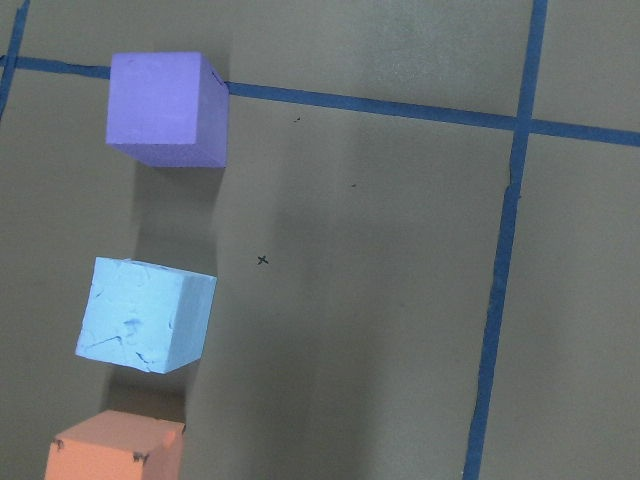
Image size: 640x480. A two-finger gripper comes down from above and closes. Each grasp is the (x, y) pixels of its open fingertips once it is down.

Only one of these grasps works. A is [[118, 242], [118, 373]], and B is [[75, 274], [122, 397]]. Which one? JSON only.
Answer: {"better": "A", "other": "slips"}

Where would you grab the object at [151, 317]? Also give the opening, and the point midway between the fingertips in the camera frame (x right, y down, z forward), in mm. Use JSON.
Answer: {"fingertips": [[153, 374], [157, 250]], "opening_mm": 83, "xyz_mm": [-112, 49, 311]}

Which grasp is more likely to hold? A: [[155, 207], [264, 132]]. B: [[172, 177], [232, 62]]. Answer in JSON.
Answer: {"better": "B", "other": "slips"}

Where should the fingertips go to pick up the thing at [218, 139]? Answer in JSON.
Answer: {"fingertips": [[124, 157], [231, 83]]}

